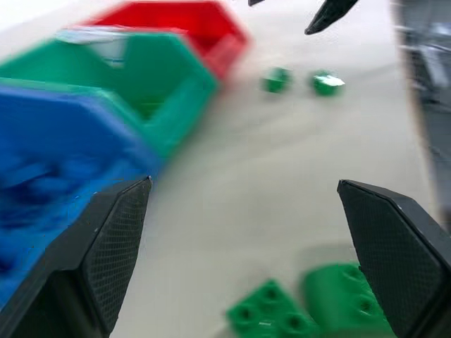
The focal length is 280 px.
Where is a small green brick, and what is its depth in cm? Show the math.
Location: (326, 84)
Opposite edges: (312, 76), (338, 92)
Span in the image = √((338 - 312)² + (92 - 76)²) = 31 px
True span ≈ 3.2 cm
Distance from the camera = focal length · true span / span in the image = 280 · 3.2 / 31 = 28.9 cm
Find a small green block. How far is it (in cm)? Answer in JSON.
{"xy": [266, 313], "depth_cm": 13.9}
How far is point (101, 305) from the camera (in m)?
0.06
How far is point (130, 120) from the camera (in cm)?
19.0
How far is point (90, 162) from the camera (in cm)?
21.4
